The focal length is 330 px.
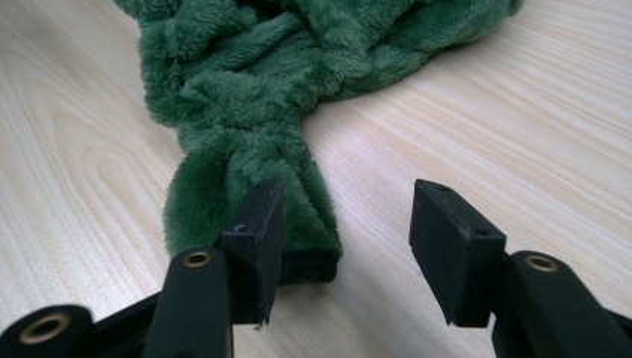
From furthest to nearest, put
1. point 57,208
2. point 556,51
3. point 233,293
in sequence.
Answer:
1. point 556,51
2. point 57,208
3. point 233,293

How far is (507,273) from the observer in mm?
65

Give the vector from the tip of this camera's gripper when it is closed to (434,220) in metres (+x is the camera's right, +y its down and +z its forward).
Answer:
(0.022, 0.004, -0.029)

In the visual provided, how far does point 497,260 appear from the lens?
0.221 feet

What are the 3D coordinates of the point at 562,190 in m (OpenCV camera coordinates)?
(0.116, 0.005, 0.152)

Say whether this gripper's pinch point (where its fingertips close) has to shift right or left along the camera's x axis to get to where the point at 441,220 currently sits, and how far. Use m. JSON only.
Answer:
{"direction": "right", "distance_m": 0.022}

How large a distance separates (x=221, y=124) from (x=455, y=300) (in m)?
0.12

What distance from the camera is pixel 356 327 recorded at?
12.5 centimetres

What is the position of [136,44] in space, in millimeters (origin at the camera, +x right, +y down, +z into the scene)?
(-121, -91, 217)

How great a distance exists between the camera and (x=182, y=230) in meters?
0.09

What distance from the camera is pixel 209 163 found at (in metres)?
0.12

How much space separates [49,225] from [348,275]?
141mm

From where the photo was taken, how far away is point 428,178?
0.517 ft

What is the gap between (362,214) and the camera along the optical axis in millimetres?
149

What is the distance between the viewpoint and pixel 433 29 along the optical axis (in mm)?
182

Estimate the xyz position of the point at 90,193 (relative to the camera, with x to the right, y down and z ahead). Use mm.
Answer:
(-112, 7, 160)

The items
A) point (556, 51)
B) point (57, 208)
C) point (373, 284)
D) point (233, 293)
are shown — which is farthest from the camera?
point (556, 51)

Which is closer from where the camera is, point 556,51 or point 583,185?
point 583,185

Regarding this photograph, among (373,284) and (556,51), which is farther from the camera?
(556,51)

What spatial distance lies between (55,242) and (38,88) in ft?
0.37

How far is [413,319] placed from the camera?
12.6 cm

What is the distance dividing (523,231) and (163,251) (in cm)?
16.0

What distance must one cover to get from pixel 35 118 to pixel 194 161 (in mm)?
135

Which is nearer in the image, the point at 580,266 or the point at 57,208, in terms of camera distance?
the point at 580,266

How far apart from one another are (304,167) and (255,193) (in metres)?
0.06

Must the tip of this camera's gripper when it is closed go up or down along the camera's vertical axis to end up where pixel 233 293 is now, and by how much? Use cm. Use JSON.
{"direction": "down", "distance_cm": 1.8}

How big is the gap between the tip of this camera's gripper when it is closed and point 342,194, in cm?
4.3
